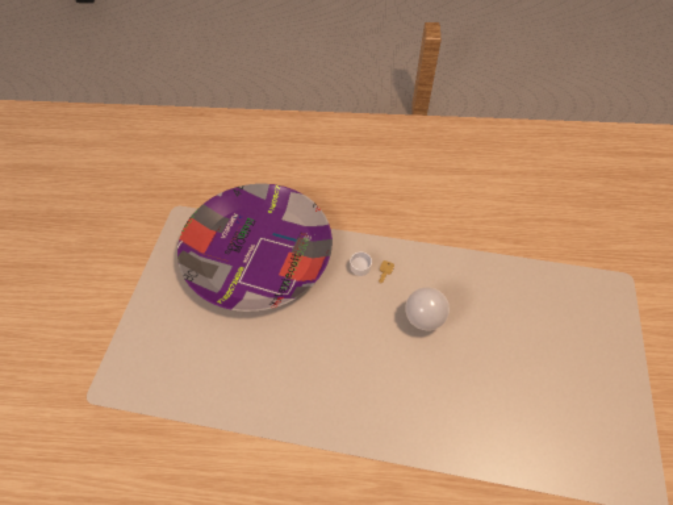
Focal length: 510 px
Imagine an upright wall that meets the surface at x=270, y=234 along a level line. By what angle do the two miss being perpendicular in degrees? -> 0 degrees
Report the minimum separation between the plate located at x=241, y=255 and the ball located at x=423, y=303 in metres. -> 0.121 metres
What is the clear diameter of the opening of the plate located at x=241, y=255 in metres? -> 0.217 metres
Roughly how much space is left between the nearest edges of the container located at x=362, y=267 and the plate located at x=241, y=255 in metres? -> 0.029 metres
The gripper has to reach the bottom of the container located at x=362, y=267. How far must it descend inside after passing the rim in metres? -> 0.012 metres
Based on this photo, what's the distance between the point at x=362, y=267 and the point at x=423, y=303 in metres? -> 0.122 metres
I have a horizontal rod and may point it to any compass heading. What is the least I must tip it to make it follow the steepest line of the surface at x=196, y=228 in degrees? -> 37 degrees
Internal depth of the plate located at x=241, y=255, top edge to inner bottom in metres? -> 0.019 metres
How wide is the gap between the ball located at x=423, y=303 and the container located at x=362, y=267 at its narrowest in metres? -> 0.074 metres
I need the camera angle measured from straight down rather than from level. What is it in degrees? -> 33 degrees
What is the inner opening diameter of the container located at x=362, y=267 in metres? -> 0.029 metres
